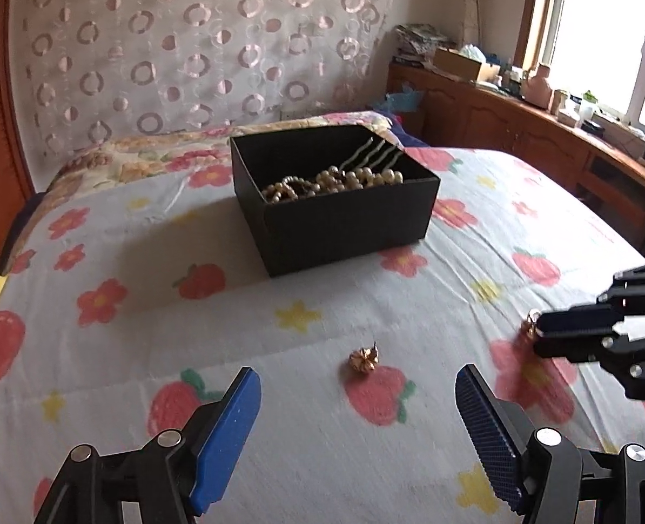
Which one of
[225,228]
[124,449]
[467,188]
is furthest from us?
[467,188]

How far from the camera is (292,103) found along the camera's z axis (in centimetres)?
198.4

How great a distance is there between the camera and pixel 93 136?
1.561m

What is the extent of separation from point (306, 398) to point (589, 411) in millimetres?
172

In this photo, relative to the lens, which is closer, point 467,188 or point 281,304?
point 281,304

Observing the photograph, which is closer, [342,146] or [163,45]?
[342,146]

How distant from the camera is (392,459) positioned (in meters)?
0.130

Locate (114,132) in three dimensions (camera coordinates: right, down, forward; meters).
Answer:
(-1.277, -0.798, 1.617)

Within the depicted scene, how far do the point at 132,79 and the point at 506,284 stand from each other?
2076 mm

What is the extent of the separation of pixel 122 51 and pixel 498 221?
2.049 meters

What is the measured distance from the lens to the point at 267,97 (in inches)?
74.98

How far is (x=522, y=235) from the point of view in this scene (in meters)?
0.280

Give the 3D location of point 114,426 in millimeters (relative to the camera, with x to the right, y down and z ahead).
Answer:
(-111, 81, 132)

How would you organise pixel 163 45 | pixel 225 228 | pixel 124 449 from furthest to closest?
pixel 163 45 → pixel 225 228 → pixel 124 449

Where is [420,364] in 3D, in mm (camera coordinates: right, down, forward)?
(53, 56, 171)

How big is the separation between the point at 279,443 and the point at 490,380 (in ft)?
0.392

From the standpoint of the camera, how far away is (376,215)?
0.220m

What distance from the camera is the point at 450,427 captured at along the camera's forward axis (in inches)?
5.56

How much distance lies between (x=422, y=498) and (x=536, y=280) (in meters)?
0.197

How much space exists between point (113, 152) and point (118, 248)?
1.055 m

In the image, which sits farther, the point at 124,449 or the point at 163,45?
the point at 163,45

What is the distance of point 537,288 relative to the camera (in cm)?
22.2

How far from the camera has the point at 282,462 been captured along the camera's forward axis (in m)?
0.128
